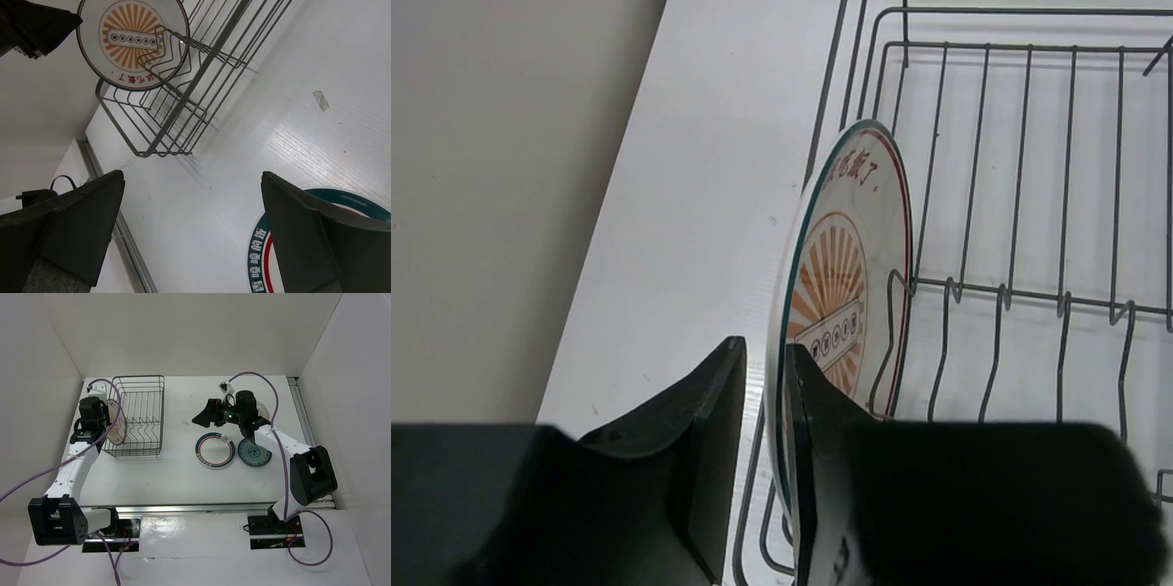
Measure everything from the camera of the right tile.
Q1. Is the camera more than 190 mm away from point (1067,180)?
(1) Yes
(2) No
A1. 1

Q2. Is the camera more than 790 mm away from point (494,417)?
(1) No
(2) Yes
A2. 1

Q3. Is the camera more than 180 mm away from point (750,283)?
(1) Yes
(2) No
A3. 1

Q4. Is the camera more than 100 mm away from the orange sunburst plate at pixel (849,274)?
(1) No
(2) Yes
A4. 2

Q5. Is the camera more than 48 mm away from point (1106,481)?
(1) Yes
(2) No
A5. 2

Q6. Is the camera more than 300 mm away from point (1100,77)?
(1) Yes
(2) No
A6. 1

